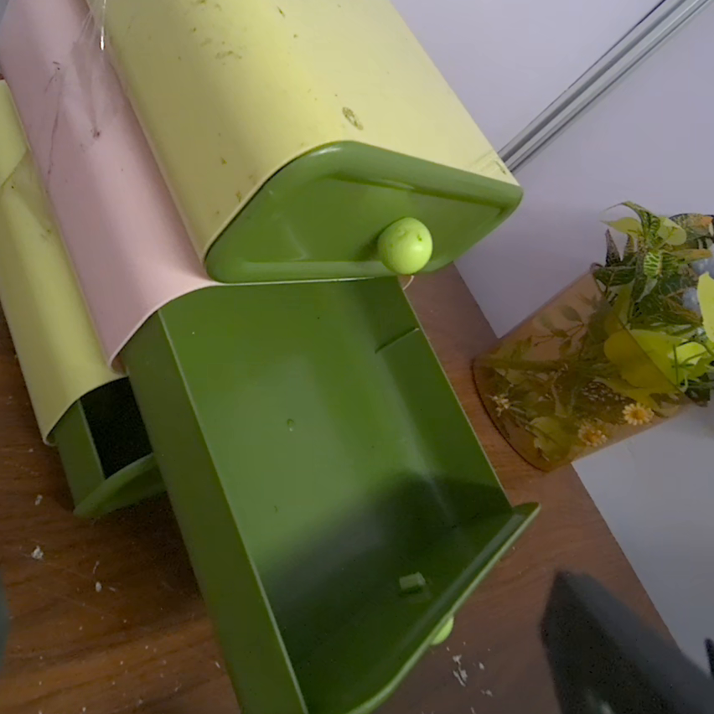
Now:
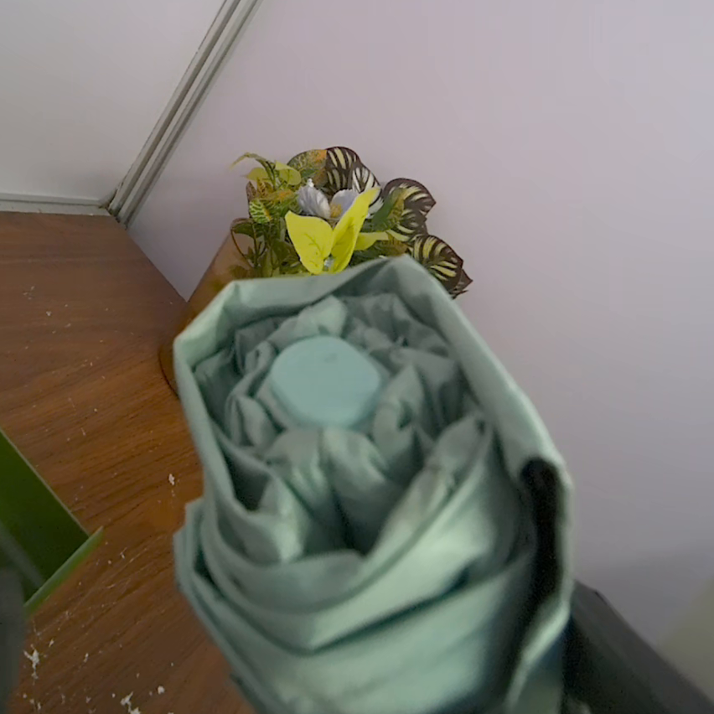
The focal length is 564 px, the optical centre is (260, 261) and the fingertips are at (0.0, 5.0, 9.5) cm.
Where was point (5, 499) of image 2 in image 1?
[433, 449]
